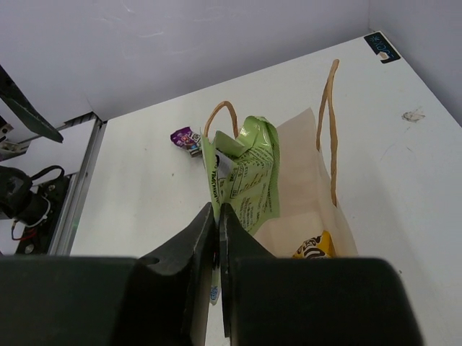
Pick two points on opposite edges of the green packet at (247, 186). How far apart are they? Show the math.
Actual size ≈ 6.1 cm
Endpoints: (238, 134), (256, 231)
Size in pixels = √((256 - 238)² + (231 - 134)²) = 99 px
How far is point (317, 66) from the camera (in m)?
0.618
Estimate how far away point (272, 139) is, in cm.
15.8
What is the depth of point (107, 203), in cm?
57.7
